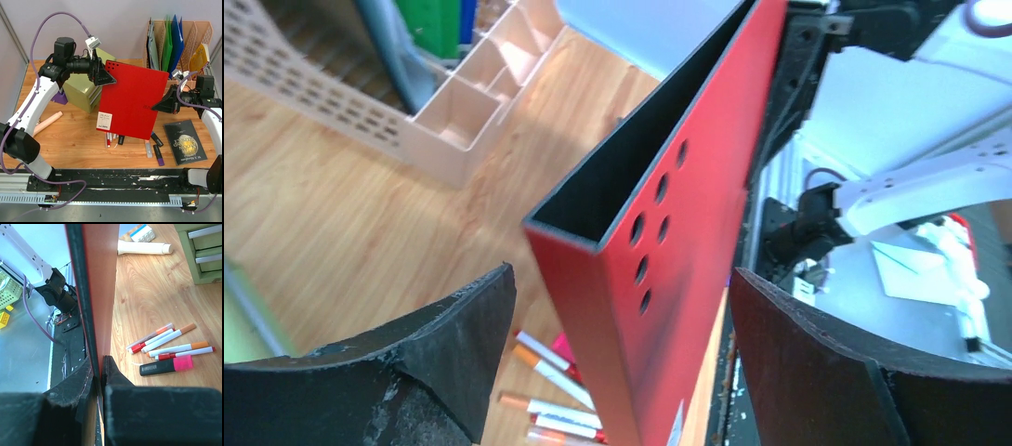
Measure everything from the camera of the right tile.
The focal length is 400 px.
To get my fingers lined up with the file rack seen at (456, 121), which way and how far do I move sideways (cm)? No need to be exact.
Left by 21 cm
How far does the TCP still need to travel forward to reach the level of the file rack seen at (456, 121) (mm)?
Roughly 344 mm
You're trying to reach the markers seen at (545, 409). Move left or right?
Left
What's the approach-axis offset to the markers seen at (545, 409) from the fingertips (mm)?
Roughly 36 mm
